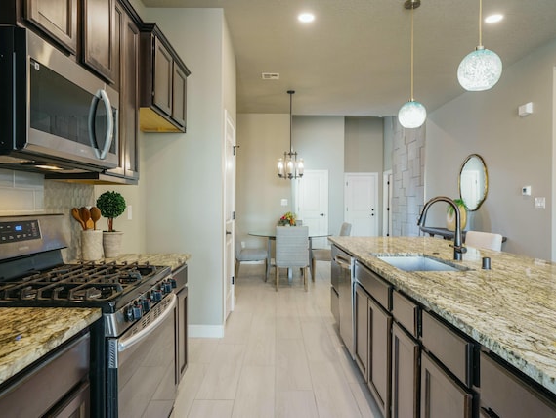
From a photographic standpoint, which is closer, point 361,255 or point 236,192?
point 361,255

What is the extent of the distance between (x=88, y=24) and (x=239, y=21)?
2061 millimetres

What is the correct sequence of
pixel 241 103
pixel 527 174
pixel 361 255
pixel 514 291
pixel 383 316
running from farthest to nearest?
1. pixel 241 103
2. pixel 527 174
3. pixel 361 255
4. pixel 383 316
5. pixel 514 291

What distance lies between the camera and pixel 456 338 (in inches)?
40.6

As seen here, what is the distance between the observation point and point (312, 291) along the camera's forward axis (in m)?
4.62

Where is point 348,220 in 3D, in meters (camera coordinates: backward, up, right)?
(-8.32, -0.29, 1.73)

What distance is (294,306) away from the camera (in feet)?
12.9

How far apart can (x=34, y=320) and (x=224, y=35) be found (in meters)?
2.91

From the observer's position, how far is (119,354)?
1127 mm

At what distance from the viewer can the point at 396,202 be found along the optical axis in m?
7.77

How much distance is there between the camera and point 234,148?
3863mm

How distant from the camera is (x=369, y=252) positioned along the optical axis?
2331mm

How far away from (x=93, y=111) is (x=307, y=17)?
8.02 feet

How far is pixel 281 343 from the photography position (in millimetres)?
2935

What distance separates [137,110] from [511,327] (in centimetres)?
215

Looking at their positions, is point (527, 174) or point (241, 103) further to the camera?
point (241, 103)

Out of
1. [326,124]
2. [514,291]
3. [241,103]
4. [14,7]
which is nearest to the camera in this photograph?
[14,7]

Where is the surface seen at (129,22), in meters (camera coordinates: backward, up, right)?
(-2.00, 1.12, -0.89)

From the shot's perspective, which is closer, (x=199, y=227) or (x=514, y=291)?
(x=514, y=291)

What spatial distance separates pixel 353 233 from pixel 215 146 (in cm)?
605

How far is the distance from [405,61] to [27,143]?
4.26m

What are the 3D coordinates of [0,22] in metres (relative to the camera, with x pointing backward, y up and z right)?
(-1.06, 0.59, -0.88)

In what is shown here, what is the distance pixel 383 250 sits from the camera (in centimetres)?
241
